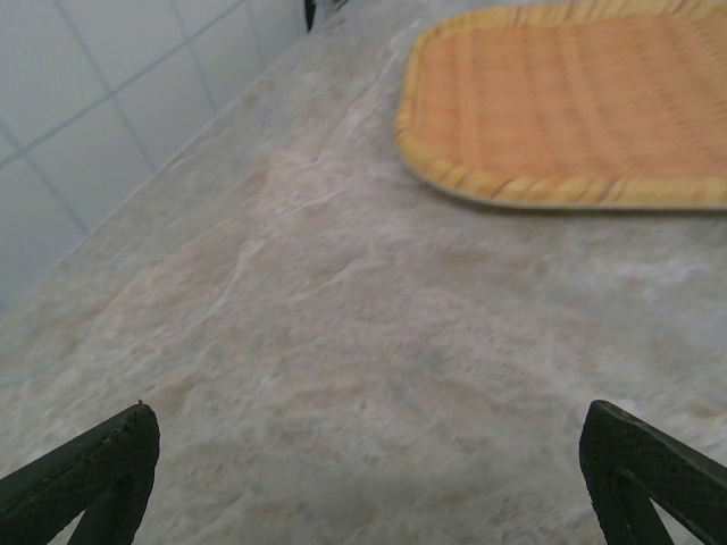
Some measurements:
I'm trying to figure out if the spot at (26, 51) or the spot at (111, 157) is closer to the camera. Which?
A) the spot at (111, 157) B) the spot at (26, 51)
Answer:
B
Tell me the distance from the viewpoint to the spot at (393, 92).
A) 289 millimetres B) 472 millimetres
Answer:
A
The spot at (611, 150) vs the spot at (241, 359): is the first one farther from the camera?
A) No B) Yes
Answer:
B
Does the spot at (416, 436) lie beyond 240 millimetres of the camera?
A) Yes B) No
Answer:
B
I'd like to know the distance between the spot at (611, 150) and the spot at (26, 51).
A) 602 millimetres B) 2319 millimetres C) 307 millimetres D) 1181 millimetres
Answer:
C
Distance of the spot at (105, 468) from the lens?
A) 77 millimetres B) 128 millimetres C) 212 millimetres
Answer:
A
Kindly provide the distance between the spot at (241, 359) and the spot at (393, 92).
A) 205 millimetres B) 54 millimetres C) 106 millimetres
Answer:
A
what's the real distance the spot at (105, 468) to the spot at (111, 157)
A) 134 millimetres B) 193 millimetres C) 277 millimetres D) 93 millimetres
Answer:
C
